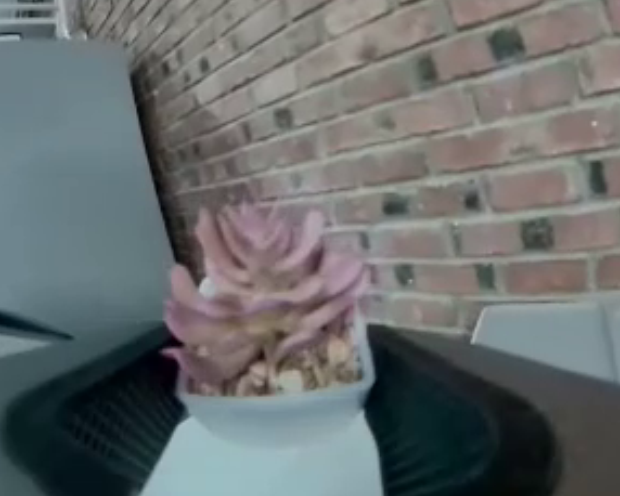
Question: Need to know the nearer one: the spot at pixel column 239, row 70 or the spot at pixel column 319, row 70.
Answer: the spot at pixel column 319, row 70

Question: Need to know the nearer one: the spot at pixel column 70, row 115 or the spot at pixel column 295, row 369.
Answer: the spot at pixel column 295, row 369

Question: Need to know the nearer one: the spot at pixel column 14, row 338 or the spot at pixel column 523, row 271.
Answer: the spot at pixel column 14, row 338

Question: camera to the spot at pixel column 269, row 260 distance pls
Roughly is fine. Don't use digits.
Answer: eight centimetres

